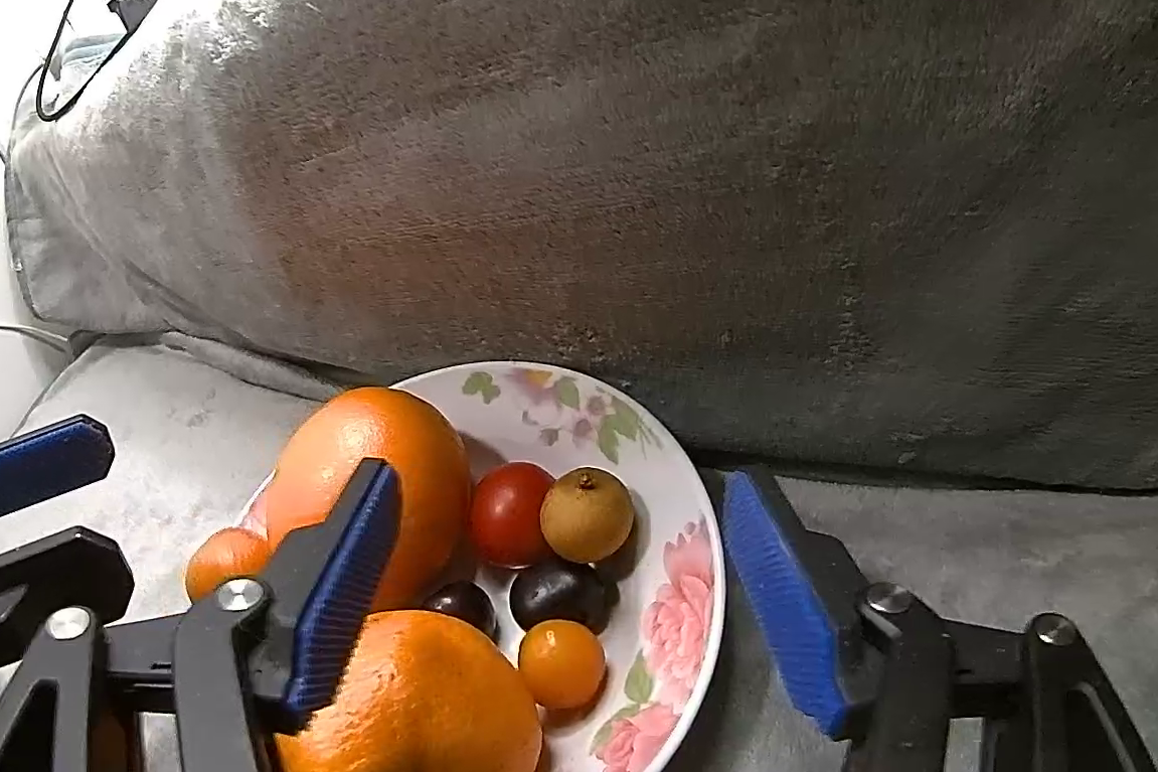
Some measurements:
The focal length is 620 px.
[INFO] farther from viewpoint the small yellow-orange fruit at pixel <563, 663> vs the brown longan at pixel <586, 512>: brown longan
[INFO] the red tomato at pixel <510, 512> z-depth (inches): 7.1
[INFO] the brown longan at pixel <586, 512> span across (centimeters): 2.7
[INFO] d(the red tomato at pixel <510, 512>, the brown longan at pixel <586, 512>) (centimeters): 2.9
